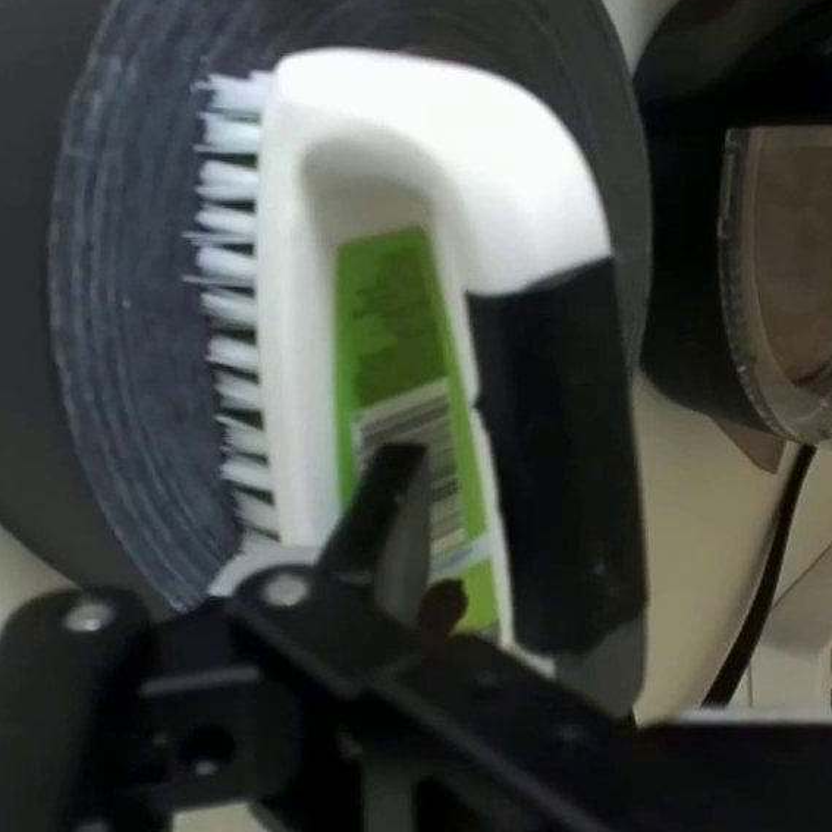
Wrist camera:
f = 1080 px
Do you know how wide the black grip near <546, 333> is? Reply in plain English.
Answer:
From the image, the width of the black grip near <546, 333> is estimated at 0.019 m.
